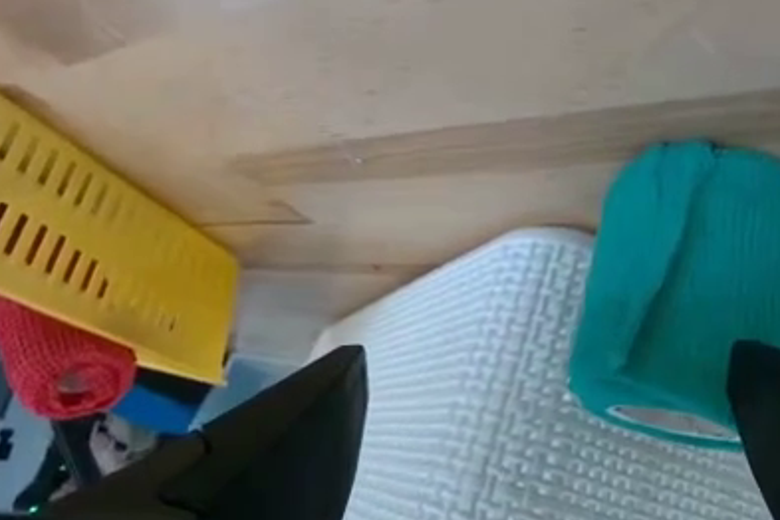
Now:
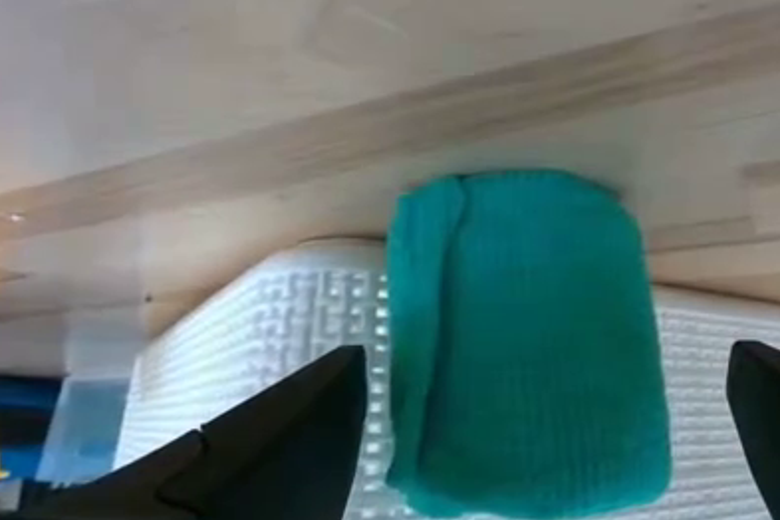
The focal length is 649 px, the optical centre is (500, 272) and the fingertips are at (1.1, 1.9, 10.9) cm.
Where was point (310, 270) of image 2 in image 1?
[548, 242]
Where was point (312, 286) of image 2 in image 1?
[548, 253]
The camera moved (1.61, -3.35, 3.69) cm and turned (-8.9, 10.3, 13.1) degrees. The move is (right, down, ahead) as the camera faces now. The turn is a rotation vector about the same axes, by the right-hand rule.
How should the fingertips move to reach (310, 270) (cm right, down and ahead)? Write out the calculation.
Same point in image 1: (548, 242)
Lens distortion: small
Without the rotation = (548, 242) rotated by (8.9, -10.3, -13.1) degrees = (412, 143)
Disparity in y = 143 - 270 = -127 px
Pixels from centre = 143 - 272 = -129 px
Depth = (focal length · move down - pixels from centre · move ahead) / disparity = (649 · (-3.35) - (-129) · 3.69) / (-127) = (-2174.15 - (-476.01)) / (-127) = -1698.14 / (-127) = 13.4 cm
Right of the camera = (x - centre x) · depth / focal length = (310 - 500) · 13.4 / 649 = -3.9 cm
Down from the camera = (y - centre y) · depth / focal length = (270 - 272) · 13.4 / 649 = 0.0 cm
Offset = (right, down, depth) - fingertips = (-3.9, 0.0, 13.4) - (1.1, 1.9, 10.9) = (-5.0, -1.9, 2.5) cm
Between the fingers? no
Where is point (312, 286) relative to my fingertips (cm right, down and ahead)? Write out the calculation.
Same point in image 1: (548, 253)
Lens distortion: small
Without the rotation = (548, 253) rotated by (8.9, -10.3, -13.1) degrees = (414, 154)
Disparity in y = 154 - 286 = -132 px
Pixels from centre = 154 - 272 = -118 px
Depth = (focal length · move down - pixels from centre · move ahead) / disparity = (649 · (-3.35) - (-118) · 3.69) / (-132) = (-2174.15 - (-435.42)) / (-132) = -1738.73 / (-132) = 13.2 cm
Right of the camera = (x - centre x) · depth / focal length = (312 - 500) · 13.2 / 649 = -3.8 cm
Down from the camera = (y - centre y) · depth / focal length = (286 - 272) · 13.2 / 649 = 0.3 cm
Offset = (right, down, depth) - fingertips = (-3.8, 0.3, 13.2) - (1.1, 1.9, 10.9) = (-4.9, -1.6, 2.3) cm
Between the fingers? no
